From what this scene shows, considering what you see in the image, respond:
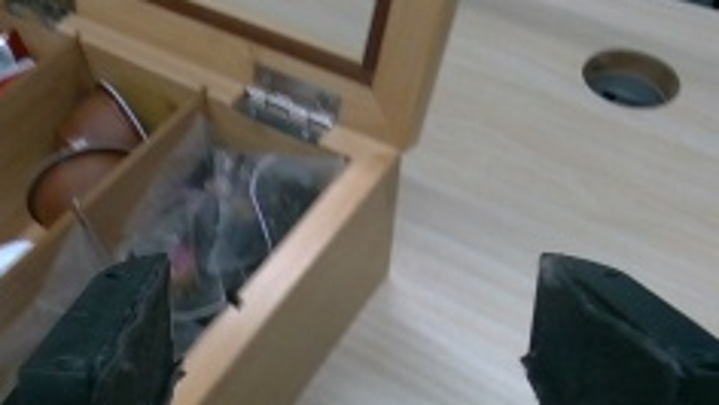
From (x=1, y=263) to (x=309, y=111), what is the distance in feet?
0.427

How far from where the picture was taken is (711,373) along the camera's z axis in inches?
2.71

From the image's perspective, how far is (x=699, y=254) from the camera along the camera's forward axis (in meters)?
0.302

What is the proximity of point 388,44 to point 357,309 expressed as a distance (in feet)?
0.352

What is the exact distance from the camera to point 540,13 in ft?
1.369

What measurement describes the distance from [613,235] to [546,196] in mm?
34

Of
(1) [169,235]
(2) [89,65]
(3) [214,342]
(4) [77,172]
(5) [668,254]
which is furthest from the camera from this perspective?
(5) [668,254]

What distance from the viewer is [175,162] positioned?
24.5cm

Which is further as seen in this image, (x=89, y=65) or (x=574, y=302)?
(x=89, y=65)

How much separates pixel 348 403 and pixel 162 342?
17.2 centimetres

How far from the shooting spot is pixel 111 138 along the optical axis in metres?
0.266

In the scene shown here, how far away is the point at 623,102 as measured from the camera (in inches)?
14.73

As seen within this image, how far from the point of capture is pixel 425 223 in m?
0.309

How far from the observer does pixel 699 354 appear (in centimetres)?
7.2

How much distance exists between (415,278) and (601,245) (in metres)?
0.085

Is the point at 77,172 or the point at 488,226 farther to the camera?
the point at 488,226

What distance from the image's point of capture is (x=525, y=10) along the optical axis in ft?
1.373

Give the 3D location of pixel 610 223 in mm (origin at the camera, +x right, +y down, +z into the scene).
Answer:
(113, 10, 312)

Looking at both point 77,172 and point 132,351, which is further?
point 77,172

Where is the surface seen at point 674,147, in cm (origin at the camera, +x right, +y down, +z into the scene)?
(15.4, -2.6, 34.5)

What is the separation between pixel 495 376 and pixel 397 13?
5.52 inches

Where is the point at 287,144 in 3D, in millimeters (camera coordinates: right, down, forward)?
(-27, -21, 243)

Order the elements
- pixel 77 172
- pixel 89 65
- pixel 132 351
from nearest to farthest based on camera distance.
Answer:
pixel 132 351 → pixel 77 172 → pixel 89 65
